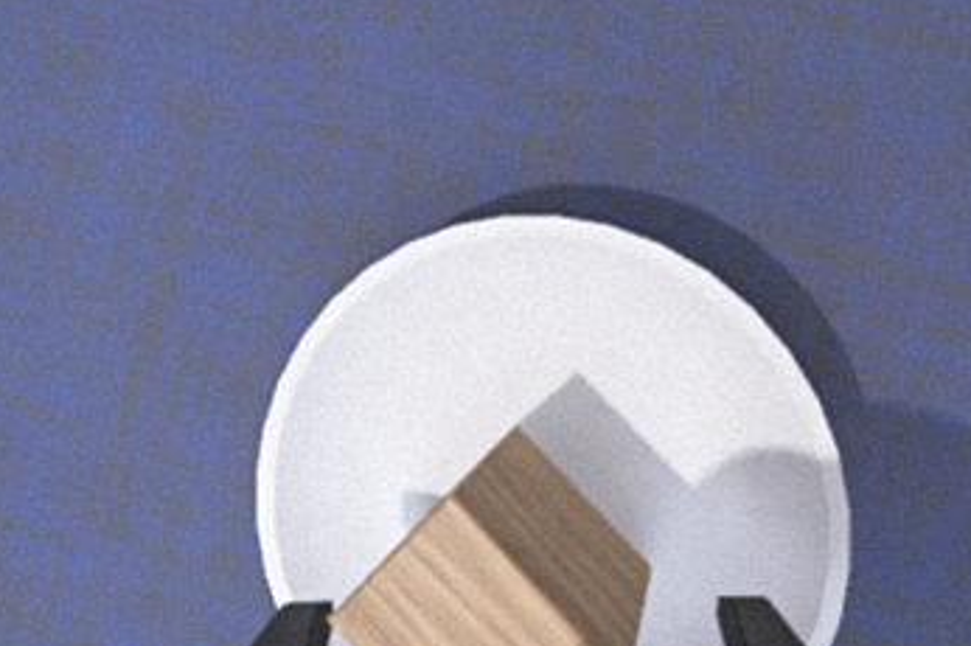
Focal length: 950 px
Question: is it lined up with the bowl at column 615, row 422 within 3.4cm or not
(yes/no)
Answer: Yes

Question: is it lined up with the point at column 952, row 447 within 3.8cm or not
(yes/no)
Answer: No

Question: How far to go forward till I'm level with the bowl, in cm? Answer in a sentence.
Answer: That'd be 3.0cm.

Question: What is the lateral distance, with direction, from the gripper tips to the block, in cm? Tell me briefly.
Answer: Estimate: 0.3cm to the left.

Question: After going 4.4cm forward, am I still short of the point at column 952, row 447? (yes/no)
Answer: No

